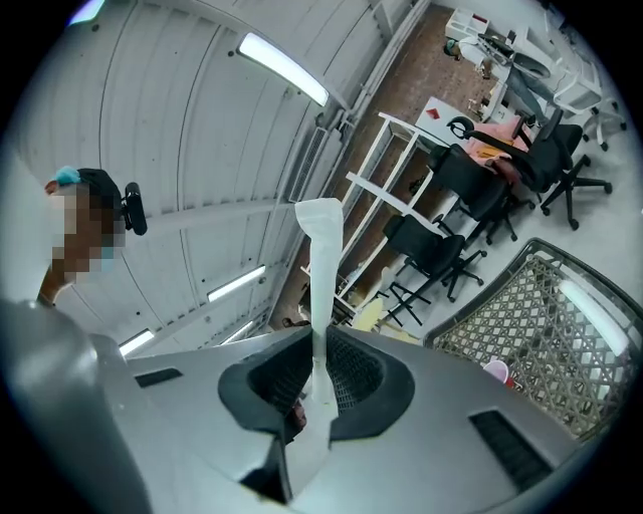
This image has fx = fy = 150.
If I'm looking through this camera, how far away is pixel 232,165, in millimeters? About 1461 millimeters from the camera.
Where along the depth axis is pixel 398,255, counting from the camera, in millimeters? I'd estimate 2563 millimeters.
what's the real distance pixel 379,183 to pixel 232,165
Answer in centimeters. It's about 221.9 centimeters.
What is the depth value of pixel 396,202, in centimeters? Looks like 182.4 centimeters.
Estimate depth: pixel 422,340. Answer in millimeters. 1347 millimeters from the camera.
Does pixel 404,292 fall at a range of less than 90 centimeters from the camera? No.
